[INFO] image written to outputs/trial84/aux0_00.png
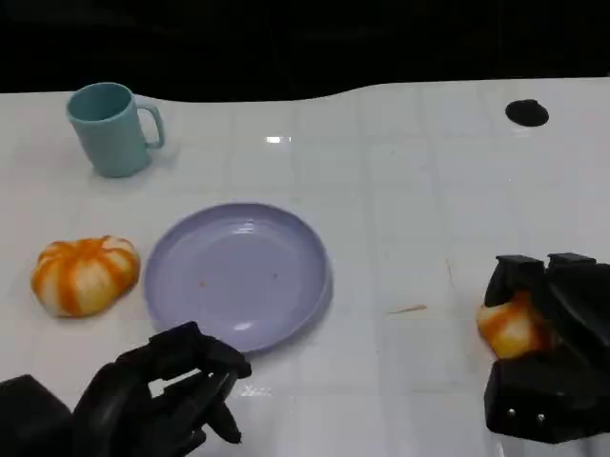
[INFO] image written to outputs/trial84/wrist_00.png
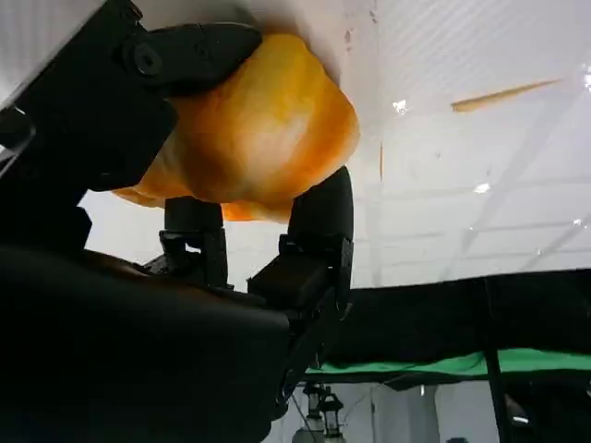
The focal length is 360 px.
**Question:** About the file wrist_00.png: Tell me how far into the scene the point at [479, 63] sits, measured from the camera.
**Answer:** 139 millimetres

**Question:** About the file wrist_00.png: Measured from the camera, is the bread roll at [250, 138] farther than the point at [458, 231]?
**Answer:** no

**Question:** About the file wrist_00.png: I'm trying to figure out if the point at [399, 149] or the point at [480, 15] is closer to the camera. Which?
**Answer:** the point at [480, 15]

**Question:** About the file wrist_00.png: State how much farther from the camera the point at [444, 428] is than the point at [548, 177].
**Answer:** 1104 millimetres

